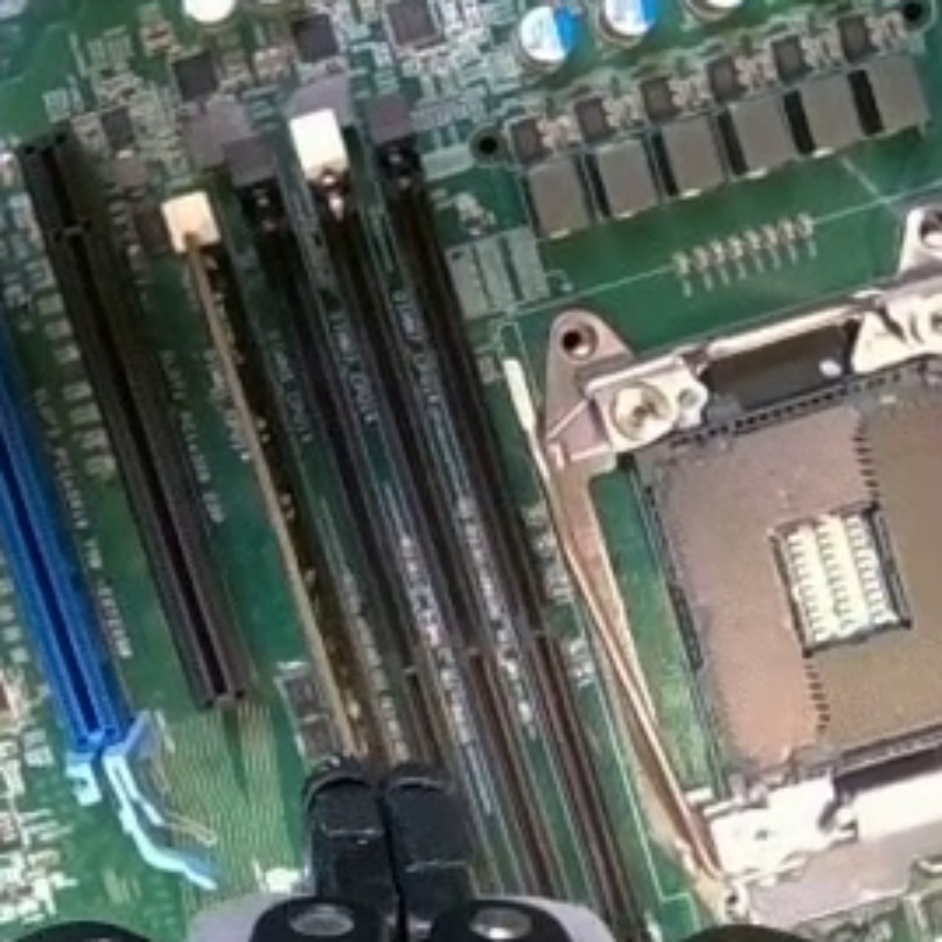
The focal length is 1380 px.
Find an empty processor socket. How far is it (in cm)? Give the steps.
Position in the image: (831, 565)
Endpoints: (797, 412), (897, 755)
Size in the image = sqrt((897 - 797)^2 + (755 - 412)^2) = 357 px
Physical size: about 5.6 cm
Depth = focal length * physical size / size in the image = 1380 * 5.6 / 357 = 21.6 cm
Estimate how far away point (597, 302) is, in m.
0.209
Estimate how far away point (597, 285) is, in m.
0.209
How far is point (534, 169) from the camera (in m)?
0.204
